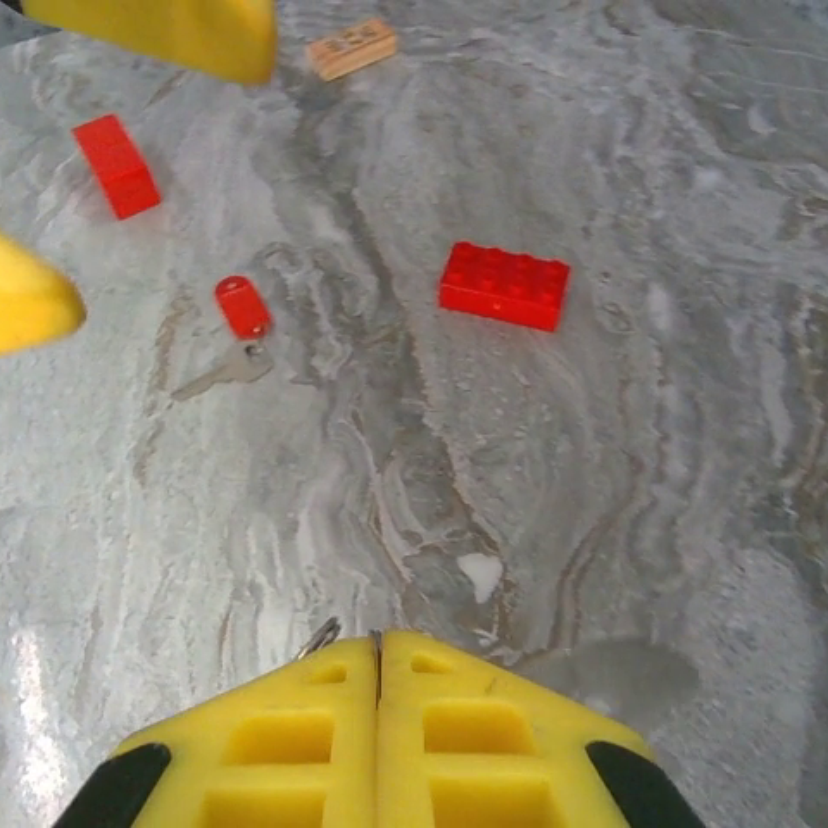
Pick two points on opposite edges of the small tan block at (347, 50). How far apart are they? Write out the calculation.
Physical size ≈ 6.5 cm
Opposite edges: (310, 66), (393, 32)
Apparent size = √((393 − 310)² + (66 − 32)²) = 90 px
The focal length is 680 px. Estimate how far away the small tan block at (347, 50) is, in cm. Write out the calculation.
Distance from the camera = focal length × physical size / apparent size = 680 × 6.5 / 90 = 49.1 cm
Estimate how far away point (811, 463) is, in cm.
31.0
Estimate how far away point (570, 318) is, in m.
0.359
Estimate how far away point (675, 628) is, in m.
0.276
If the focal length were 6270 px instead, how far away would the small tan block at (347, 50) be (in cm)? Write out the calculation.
Distance from the camera = focal length × physical size / apparent size = 6270 × 6.5 / 90 = 452.8 cm
